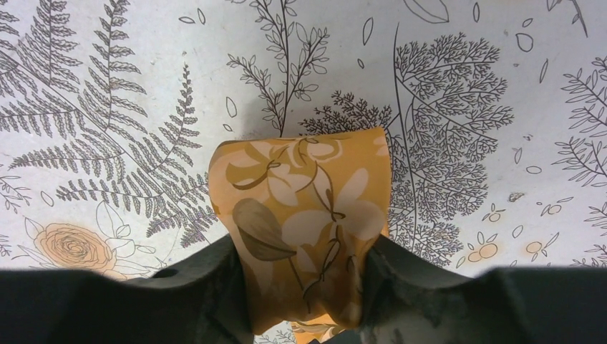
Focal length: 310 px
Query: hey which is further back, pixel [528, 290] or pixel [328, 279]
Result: Pixel [328, 279]
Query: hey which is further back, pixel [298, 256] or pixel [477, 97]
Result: Pixel [477, 97]
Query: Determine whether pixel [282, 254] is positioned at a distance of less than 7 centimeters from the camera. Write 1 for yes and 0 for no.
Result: 0
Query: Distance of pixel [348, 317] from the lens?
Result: ~10.3 centimeters
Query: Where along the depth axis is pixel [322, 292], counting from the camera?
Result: ~10.0 centimeters
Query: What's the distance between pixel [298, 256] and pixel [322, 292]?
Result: ~1.5 centimeters
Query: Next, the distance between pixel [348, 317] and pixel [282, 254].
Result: ~3.2 centimeters
